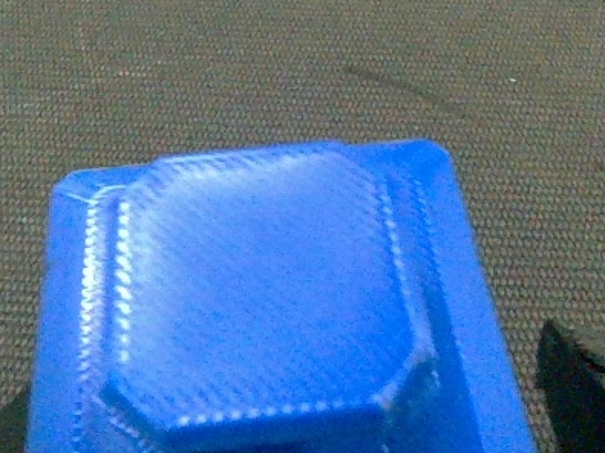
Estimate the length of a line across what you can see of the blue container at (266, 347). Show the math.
Real size: about 4.9 cm
Endpoints: (39, 347), (504, 347)
Size in pixels = 504 - 39 = 465 px
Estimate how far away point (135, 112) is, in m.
0.17
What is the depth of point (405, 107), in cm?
16.5
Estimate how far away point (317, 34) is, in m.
0.18
